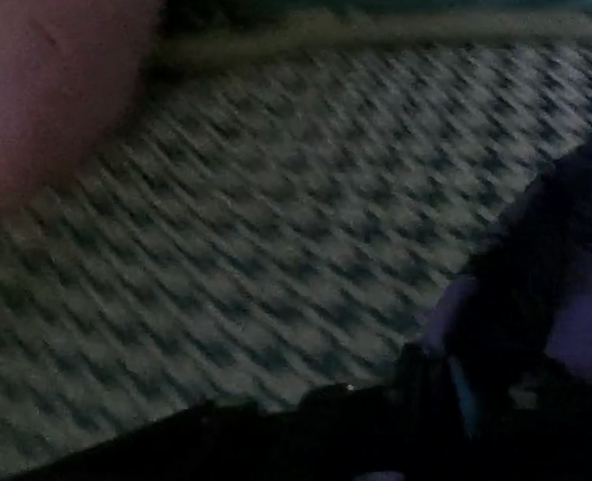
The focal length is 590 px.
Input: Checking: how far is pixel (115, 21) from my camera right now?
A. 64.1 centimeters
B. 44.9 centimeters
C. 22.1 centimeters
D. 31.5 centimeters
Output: D
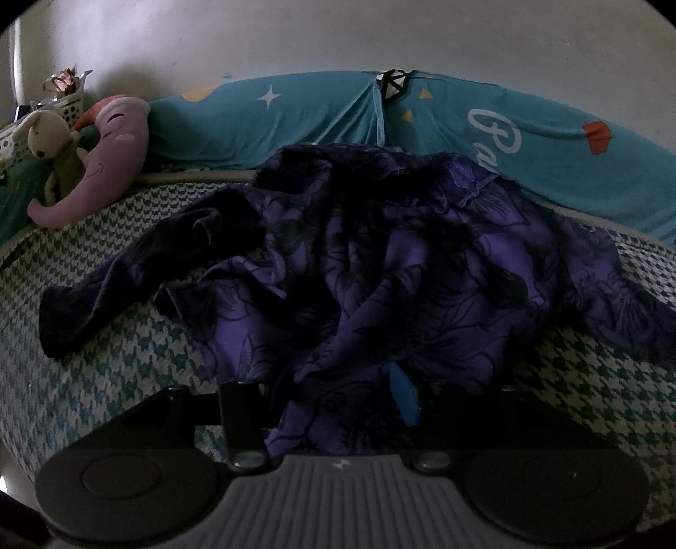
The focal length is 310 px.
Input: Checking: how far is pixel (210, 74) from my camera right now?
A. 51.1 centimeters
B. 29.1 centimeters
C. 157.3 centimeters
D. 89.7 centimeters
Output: A
